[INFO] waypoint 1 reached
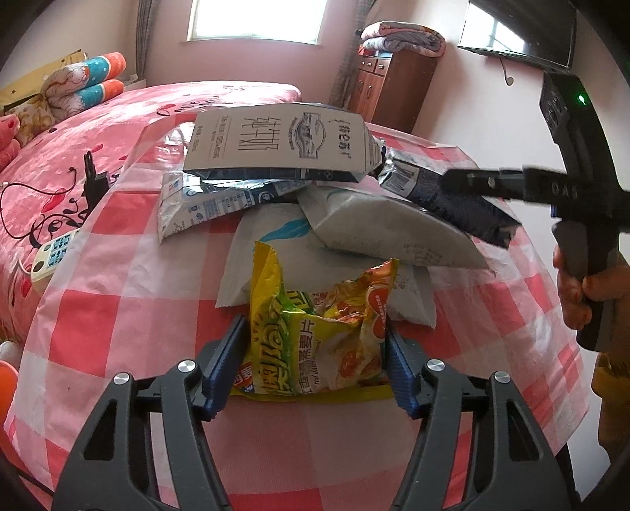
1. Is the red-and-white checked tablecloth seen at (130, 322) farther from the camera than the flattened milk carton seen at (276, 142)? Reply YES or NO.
NO
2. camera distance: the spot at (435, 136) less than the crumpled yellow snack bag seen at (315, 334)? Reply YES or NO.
NO
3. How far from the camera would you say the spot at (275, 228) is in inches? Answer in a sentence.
It's roughly 6.0 in from the lens.
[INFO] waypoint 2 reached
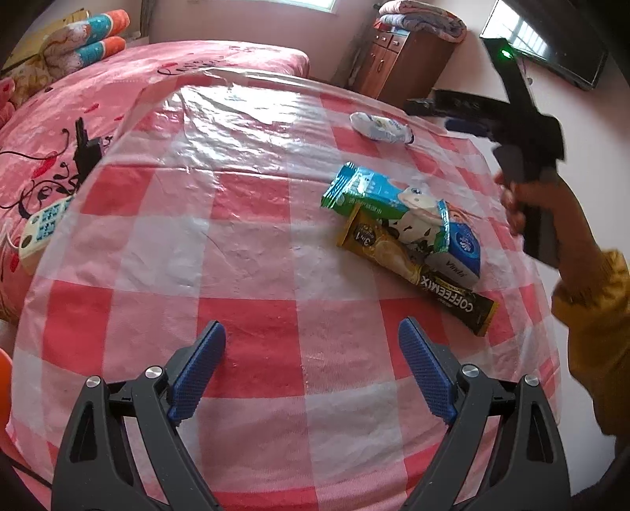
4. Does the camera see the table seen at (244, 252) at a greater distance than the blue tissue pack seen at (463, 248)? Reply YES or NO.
NO
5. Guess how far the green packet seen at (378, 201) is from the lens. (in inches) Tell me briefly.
About 6.3 in.
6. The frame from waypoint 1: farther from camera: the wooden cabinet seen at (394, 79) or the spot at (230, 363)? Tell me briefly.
Farther: the wooden cabinet seen at (394, 79)
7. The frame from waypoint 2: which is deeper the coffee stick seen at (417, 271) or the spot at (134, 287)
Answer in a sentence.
I think the coffee stick seen at (417, 271).
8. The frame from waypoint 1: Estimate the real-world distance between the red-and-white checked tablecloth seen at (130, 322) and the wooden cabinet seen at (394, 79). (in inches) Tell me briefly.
Straight line: 65.4 in.
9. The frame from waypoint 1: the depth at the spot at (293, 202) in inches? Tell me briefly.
Estimated at 6.9 in.
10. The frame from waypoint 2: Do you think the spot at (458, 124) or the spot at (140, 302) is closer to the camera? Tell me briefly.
The spot at (140, 302), by the look of it.
